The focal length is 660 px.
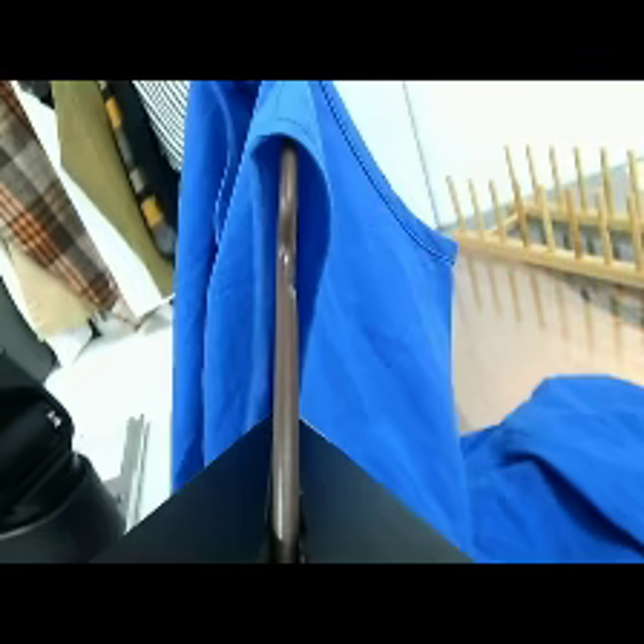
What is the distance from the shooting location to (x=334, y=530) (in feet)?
0.34

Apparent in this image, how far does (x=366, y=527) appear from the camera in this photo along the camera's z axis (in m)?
0.10

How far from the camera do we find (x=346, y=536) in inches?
4.01

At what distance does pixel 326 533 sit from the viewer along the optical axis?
0.340 feet

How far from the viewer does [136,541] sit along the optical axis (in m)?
0.11

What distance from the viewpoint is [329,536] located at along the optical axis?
0.10 meters
